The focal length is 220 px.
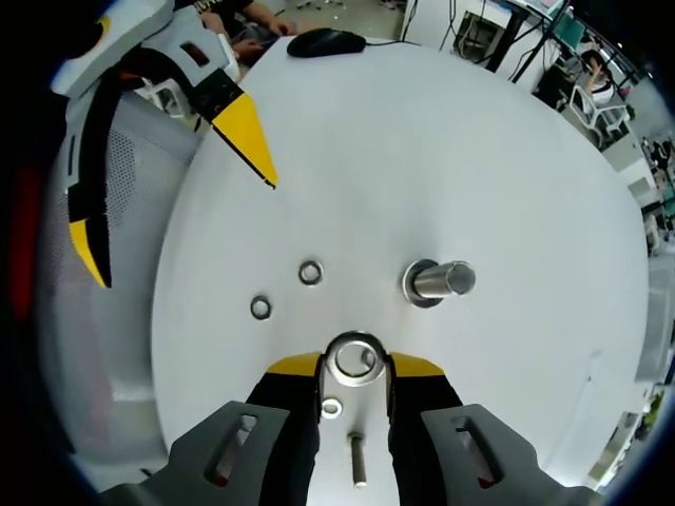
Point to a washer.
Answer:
(340, 358)

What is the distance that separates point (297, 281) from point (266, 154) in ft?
0.31

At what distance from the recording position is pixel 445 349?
6.02 inches

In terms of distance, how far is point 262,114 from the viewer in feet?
0.63

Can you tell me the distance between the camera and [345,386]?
0.15m

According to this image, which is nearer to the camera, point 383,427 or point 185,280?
point 383,427

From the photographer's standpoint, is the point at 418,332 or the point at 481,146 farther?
the point at 481,146

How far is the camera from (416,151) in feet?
0.59

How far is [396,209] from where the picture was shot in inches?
6.75

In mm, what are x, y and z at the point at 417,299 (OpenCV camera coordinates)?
(49, 29, 145)

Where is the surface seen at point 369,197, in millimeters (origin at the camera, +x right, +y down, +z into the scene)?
(20, -47, 173)

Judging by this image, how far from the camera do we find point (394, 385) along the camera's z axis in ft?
0.24

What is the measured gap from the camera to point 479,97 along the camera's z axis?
19.8cm

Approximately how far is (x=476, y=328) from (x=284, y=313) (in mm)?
154

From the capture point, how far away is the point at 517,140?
187 millimetres

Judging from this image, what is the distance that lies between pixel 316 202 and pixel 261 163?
79 mm

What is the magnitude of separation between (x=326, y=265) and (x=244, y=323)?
8.0cm

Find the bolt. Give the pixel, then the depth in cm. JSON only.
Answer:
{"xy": [441, 280], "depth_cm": 10.7}

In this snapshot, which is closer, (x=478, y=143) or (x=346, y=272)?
(x=346, y=272)
